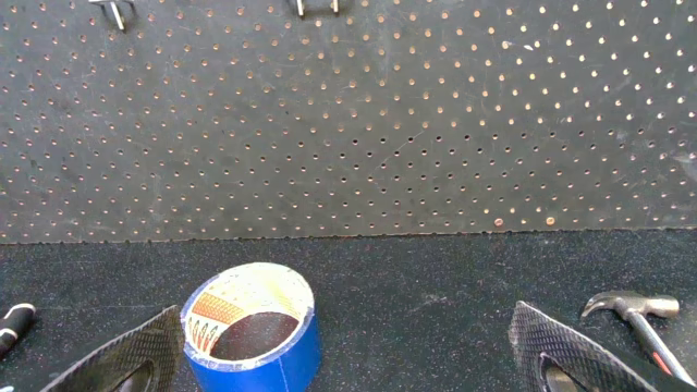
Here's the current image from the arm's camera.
The gripper's remaining advance to be level with the blue tape roll is 6.7 centimeters.
The left/right gap between the gripper fingers and the blue tape roll measures 4.1 centimeters to the left.
Seen from the wrist camera, the hammer at column 627, row 303 is offset from the fingertips by 20.7 centimeters to the right.
